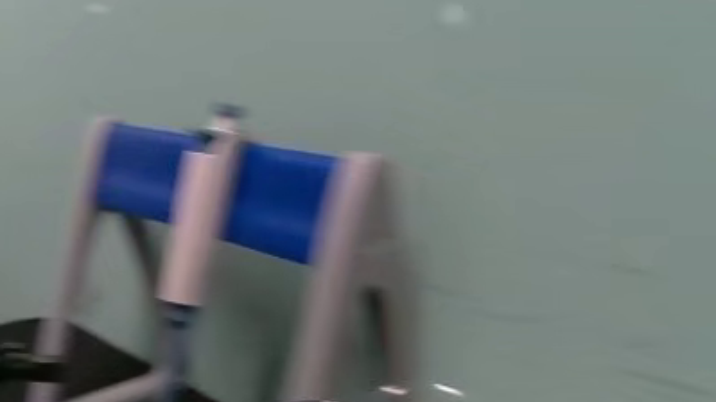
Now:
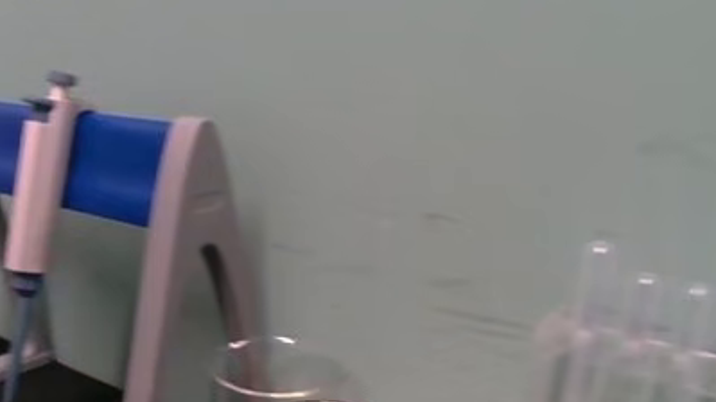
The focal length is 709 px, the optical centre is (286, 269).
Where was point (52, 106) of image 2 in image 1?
[216, 137]
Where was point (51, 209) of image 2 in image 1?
[210, 240]
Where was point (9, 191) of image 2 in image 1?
[166, 219]
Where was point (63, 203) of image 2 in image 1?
[223, 236]
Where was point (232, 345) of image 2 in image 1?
[388, 390]
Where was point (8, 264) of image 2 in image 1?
[163, 294]
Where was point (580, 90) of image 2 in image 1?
out of view
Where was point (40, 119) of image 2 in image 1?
[202, 150]
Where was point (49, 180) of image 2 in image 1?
[210, 211]
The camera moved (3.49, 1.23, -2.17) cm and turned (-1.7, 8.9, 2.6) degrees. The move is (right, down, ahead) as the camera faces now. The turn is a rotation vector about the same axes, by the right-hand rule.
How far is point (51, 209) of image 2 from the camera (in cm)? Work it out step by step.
Same point in image 1: (210, 240)
Lens distortion: small
Without the rotation = (210, 240) rotated by (1.7, -8.9, -2.6) degrees = (94, 224)
Shift in x = 94 − 51 = 43 px
Pixels from centre = 94 − 286 = -192 px
Depth = (focal length × move right − pixels from centre × move ahead) ÷ shift = (709 × 3.49 − (-192) × (-2.17)) ÷ 43 = (2474.41 − 416.64) ÷ 43 = 2057.77 ÷ 43 = 47.9 cm
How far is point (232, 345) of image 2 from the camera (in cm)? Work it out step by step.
Same point in image 1: (388, 390)
Lens distortion: small
Without the rotation = (388, 390) rotated by (1.7, -8.9, -2.6) degrees = (282, 365)
Shift in x = 282 − 232 = 50 px
Pixels from centre = 282 − 286 = -4 px
Depth = (focal length × move right − pixels from centre × move ahead) ÷ shift = (709 × 3.49 − (-4) × (-2.17)) ÷ 50 = (2474.41 − 8.68) ÷ 50 = 2465.73 ÷ 50 = 49.3 cm
